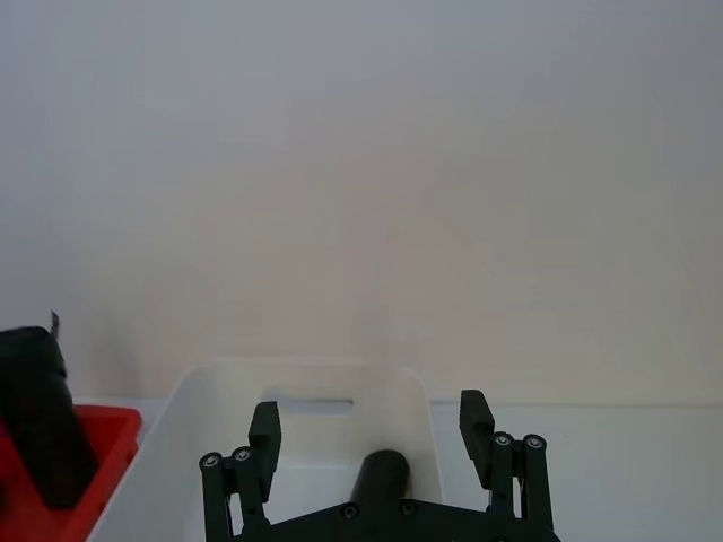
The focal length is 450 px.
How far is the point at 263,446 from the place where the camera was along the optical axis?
0.476 ft

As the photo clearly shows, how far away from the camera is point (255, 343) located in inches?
17.92

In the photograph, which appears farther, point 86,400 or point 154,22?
point 86,400

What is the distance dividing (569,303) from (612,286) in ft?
0.130

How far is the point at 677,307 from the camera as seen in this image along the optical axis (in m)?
0.415

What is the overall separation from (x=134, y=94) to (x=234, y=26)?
3.74 inches

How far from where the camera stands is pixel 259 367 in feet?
1.248

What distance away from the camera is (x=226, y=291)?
0.424m

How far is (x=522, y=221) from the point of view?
1.238 ft

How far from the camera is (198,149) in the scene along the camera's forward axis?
359 mm

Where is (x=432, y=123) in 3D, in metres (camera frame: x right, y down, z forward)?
(0.057, -0.114, 0.341)

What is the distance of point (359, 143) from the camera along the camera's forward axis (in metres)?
0.351

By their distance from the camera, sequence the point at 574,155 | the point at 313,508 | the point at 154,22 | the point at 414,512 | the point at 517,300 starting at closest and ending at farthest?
the point at 414,512, the point at 154,22, the point at 574,155, the point at 313,508, the point at 517,300

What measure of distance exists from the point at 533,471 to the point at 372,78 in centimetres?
28.4

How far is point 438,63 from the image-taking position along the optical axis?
32.0cm

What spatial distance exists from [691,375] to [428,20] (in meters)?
0.436

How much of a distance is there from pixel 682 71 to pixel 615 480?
341 mm

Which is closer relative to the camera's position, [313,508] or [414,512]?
[414,512]

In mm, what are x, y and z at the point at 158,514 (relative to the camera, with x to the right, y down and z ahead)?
(-140, 171, 311)

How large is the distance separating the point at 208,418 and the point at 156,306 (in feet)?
0.416

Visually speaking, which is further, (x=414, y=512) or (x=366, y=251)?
(x=366, y=251)

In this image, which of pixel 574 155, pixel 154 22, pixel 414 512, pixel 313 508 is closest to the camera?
pixel 414 512

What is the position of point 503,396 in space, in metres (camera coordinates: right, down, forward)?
(0.158, 0.137, 0.483)
